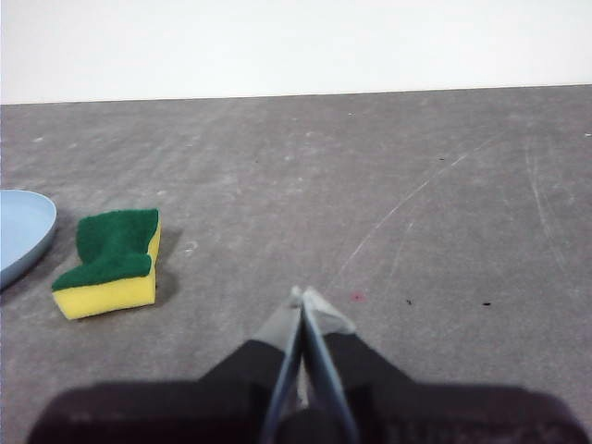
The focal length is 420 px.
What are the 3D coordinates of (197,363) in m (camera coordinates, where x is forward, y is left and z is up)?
(0.268, 0.068, -0.092)

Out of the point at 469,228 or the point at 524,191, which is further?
the point at 524,191

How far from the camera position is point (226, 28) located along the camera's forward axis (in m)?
0.72

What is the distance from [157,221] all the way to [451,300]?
0.24 m

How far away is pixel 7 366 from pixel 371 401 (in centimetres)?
30.6

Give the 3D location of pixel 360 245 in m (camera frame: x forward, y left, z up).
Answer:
(0.361, -0.049, -0.022)

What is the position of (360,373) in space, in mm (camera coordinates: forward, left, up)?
(82, -11, -30)

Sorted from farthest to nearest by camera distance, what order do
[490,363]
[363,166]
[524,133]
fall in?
[524,133] > [363,166] > [490,363]

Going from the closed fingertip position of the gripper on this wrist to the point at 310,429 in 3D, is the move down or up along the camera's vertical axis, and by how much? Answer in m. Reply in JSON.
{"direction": "down", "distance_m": 0.025}

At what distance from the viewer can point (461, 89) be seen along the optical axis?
2.360 ft

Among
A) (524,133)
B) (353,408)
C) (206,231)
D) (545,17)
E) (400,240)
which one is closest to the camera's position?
(353,408)

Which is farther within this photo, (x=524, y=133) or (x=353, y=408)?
(x=524, y=133)

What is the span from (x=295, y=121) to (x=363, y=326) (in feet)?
1.40

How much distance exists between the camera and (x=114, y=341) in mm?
288

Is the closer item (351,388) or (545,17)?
(351,388)

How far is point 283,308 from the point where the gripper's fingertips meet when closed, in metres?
0.02

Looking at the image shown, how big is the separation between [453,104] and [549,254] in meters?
0.38

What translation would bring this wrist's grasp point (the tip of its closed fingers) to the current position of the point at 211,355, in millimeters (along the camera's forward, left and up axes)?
(139, 60, -62)

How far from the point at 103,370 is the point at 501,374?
0.806ft

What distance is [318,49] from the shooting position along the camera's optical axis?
717mm

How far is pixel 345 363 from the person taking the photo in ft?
0.28

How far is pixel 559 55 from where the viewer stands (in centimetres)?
66.9

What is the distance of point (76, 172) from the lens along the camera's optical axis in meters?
0.53

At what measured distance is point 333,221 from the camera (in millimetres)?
397

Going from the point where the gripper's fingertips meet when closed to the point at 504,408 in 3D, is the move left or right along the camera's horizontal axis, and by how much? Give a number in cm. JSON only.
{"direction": "right", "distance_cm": 2.6}

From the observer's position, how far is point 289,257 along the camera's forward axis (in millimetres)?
354

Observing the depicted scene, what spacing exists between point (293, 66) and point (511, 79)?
1.208 feet
